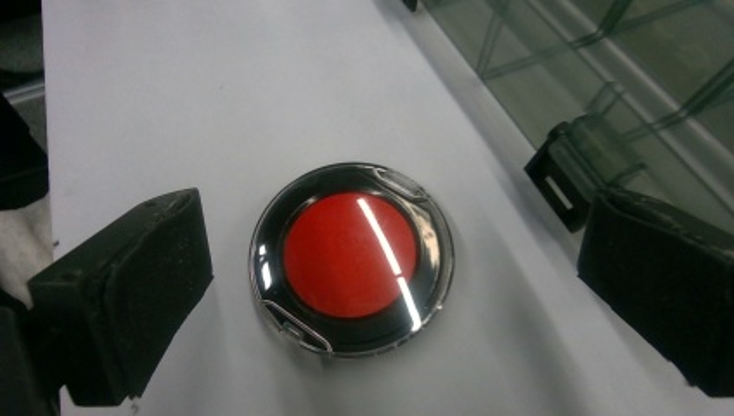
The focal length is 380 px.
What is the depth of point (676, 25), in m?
0.136
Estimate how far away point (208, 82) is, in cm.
15.7
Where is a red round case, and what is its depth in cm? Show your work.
Location: (350, 257)
Endpoints: (280, 329), (420, 190)
Apparent size = sqrt((420 - 280)^2 + (329 - 190)^2) = 197 px
Physical size ≈ 6.1 cm
Distance = focal length * physical size / apparent size = 380 * 6.1 / 197 = 11.8 cm
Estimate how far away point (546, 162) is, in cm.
11.8
